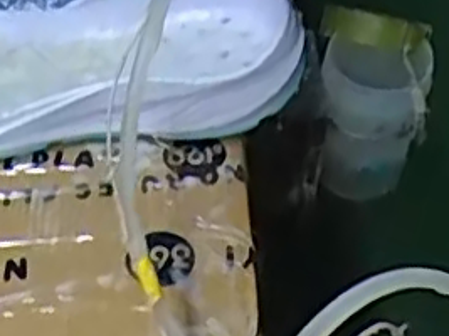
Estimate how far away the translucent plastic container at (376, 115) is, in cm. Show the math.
Endpoints: (370, 11), (367, 200)
True size ≈ 13.3 cm
Apparent size = √((370 − 367)² + (200 − 11)²) = 189 px
Focal length ≈ 940 px
Depth = focal length × true size ÷ apparent size = 940 × 13.3 ÷ 189 = 66.1 cm
